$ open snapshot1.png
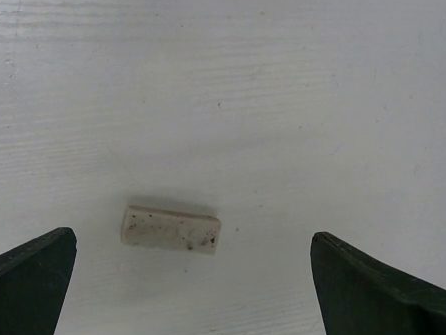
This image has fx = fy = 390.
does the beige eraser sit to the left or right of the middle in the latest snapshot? Left.
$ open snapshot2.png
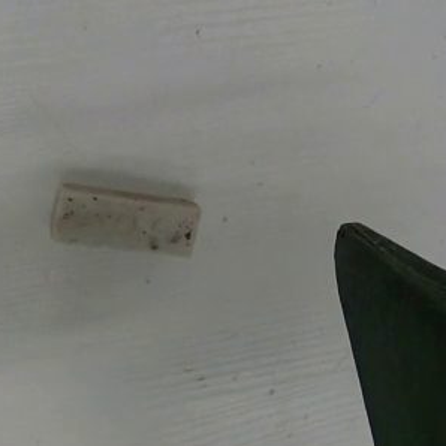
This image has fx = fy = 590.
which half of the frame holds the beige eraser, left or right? Left.
